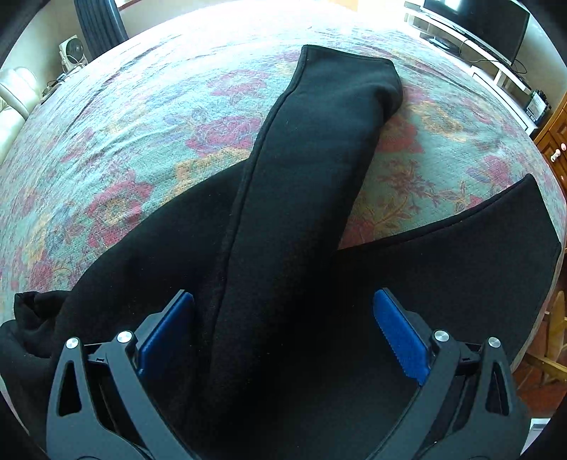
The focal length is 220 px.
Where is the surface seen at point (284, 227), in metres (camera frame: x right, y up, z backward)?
(0.000, 0.001, -0.123)

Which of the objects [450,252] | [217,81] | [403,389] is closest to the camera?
[403,389]

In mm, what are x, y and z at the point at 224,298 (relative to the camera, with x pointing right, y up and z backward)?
(-33, -38, -112)

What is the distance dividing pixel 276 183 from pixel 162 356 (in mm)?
117

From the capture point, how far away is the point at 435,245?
0.131 metres

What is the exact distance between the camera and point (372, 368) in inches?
4.01

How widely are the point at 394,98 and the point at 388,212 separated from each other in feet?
0.485

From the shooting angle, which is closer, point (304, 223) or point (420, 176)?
point (304, 223)

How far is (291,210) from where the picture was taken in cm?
12.7

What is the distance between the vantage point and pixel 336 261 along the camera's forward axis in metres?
0.133

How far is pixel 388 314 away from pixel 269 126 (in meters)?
0.158

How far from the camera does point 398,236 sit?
137 mm

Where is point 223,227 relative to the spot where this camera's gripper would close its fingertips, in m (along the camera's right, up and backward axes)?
(-0.040, 0.038, -0.005)

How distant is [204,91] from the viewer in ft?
0.693

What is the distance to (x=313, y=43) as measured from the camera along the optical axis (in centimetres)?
27.9

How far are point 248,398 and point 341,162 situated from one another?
160 mm

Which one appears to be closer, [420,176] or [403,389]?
[403,389]

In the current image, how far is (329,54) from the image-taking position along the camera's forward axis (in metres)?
0.232

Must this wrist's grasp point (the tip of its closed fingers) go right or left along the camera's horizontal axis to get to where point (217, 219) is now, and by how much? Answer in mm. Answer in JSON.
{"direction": "left", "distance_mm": 44}

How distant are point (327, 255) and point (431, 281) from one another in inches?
3.07

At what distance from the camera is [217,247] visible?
129mm

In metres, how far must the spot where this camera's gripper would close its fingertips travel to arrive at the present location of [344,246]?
0.047

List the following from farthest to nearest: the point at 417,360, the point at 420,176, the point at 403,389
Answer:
the point at 420,176, the point at 403,389, the point at 417,360

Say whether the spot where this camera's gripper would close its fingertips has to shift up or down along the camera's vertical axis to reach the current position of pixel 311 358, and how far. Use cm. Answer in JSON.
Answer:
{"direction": "down", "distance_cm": 3.8}

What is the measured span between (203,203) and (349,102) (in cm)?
16.0

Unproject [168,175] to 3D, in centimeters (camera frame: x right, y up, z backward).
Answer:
(-9.8, 4.6, -16.2)

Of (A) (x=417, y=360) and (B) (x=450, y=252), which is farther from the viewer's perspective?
(B) (x=450, y=252)
